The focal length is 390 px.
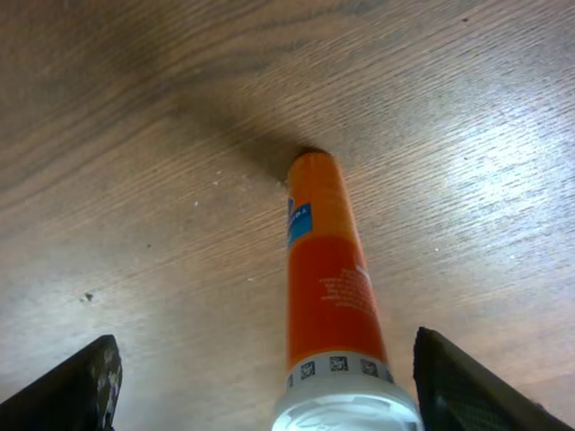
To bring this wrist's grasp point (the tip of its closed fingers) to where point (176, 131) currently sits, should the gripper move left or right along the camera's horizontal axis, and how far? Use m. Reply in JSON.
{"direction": "left", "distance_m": 0.046}

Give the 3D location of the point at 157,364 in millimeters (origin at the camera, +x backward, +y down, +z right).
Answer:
(-279, 110, -96)

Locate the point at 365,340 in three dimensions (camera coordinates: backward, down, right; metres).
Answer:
(-0.105, 0.033, 0.020)

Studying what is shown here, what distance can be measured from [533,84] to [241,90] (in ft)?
0.437

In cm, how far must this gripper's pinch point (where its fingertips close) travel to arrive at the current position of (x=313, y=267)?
4.1

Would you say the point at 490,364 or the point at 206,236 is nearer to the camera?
the point at 206,236

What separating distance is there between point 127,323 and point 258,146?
0.515 ft

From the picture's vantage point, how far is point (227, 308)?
252 millimetres

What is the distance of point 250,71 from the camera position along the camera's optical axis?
0.176 meters

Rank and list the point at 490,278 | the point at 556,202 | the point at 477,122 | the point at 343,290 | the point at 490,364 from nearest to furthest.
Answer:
the point at 343,290 → the point at 477,122 → the point at 556,202 → the point at 490,278 → the point at 490,364

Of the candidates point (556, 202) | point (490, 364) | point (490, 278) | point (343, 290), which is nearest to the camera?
point (343, 290)

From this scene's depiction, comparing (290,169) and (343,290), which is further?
(290,169)

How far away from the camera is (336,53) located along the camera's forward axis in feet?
0.571

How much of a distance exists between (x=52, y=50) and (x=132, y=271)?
0.129 meters

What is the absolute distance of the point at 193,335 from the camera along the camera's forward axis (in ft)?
0.868

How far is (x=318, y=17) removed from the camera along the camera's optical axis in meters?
0.166

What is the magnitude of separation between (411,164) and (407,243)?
0.050 m

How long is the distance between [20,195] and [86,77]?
0.082 meters

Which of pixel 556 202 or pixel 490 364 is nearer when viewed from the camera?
pixel 556 202

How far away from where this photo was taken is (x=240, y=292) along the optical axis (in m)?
0.245

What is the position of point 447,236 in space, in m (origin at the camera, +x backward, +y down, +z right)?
(-0.229, 0.012, 0.090)

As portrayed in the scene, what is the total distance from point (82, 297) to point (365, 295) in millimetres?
202

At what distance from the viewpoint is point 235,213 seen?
215mm

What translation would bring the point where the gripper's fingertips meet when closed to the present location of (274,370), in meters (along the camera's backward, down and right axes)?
(-0.191, 0.080, -0.001)

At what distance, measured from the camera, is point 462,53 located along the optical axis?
0.177m

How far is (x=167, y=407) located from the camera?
12.11 inches

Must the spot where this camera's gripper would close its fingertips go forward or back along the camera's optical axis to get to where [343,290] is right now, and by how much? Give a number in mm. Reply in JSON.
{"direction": "forward", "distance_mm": 24}
